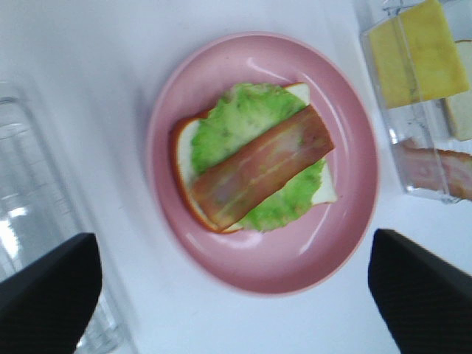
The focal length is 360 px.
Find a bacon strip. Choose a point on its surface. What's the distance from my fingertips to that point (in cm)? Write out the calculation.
Where the fingertips would meet: at (234, 256), depth: about 12.1 cm
Bacon strip: at (231, 187), depth: about 26.8 cm
Forward = object depth - fingertip depth = 26.8 - 12.1 = 14.7 cm
Right of the fingertips: about -0.2 cm
Down from the fingertips: about -1.2 cm
Straight-line distance = sqrt(forward^2 + right^2 + down^2) = sqrt(14.7^2 + (-0.2)^2 + (-1.2)^2) = 14.8 cm
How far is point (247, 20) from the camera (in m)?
0.313
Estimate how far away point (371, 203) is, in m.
0.327
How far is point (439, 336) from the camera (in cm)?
8.5
